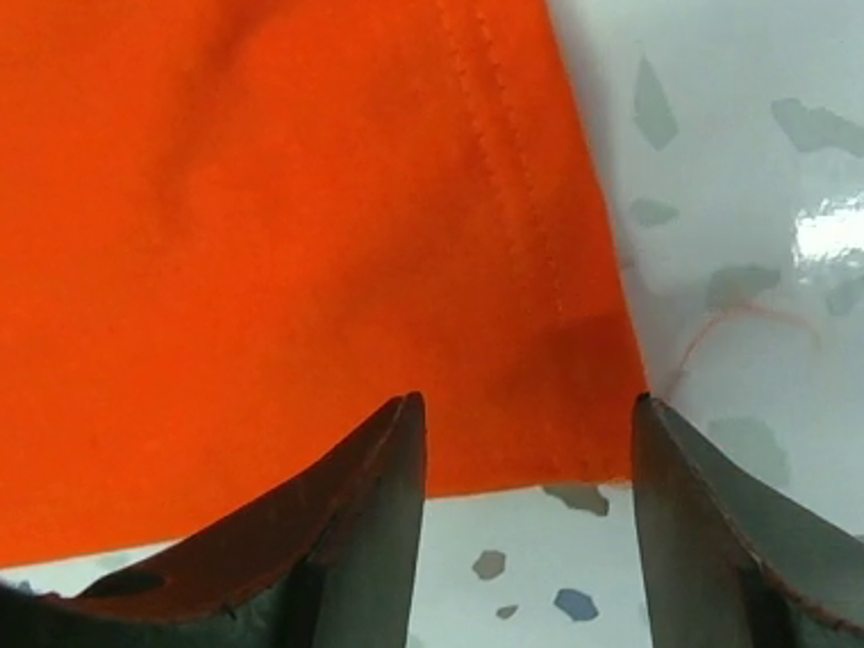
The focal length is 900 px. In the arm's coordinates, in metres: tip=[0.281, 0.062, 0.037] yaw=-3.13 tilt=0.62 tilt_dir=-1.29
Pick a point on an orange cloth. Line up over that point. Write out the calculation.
Orange cloth: pixel (189, 160)
Going straight down, the gripper lands at: (551, 368)
Offset right in the image ≈ -0.070 m
Offset up in the image ≈ 0.039 m
Image right, in the arm's axes = (cos(yaw), sin(yaw)) = (cos(-3.13), sin(-3.13)) = (-1.000, -0.012)
Image up, in the arm's axes = (-sin(yaw), cos(yaw)) = (0.012, -1.000)
Move = offset right × image right + offset up × image up = -0.070 × (-1.000, -0.012) + 0.039 × (0.012, -1.000) = (0.070, -0.038) m
Goal = tip + move = (0.281, 0.062) + (0.070, -0.038) = (0.351, 0.024) m
Distance to move = √(0.070² + (-0.038)²) = 0.080 m
Already lined up (within 0.02 m)? 0.080 ≥ 0.02, so no
